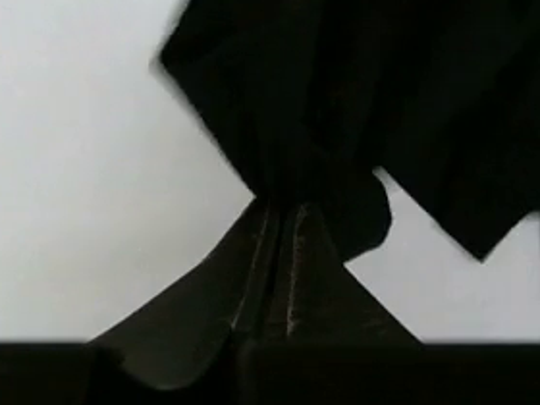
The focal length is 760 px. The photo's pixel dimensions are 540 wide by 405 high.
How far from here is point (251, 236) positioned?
0.403 feet

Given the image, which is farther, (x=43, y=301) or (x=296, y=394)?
(x=43, y=301)

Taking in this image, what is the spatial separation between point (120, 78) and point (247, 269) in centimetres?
27.5

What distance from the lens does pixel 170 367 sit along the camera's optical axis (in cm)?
7.3

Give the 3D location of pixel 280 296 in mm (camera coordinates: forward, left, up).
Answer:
(98, -1, -12)

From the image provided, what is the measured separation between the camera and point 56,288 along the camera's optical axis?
0.390m

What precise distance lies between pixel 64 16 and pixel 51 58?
0.021 meters

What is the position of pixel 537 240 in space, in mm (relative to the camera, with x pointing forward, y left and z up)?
(375, -134, -19)

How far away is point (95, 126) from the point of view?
14.60 inches

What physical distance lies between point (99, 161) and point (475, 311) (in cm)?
20.2

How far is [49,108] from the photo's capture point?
0.370 m

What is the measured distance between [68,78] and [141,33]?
4.2cm

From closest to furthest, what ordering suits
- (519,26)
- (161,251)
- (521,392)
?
(521,392) → (519,26) → (161,251)

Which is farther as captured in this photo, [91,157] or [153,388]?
[91,157]

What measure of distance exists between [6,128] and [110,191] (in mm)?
59

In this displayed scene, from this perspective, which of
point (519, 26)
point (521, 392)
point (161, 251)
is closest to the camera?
point (521, 392)

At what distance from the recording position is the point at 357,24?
329 millimetres

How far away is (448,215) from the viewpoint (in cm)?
36.9

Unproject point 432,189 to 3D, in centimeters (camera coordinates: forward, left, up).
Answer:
(36.4, -7.9, 0.6)

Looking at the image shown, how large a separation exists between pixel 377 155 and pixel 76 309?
17.0 centimetres

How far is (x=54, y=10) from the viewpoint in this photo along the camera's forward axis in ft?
1.177

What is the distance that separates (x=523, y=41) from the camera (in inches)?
13.51

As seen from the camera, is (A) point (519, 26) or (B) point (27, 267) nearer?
(A) point (519, 26)
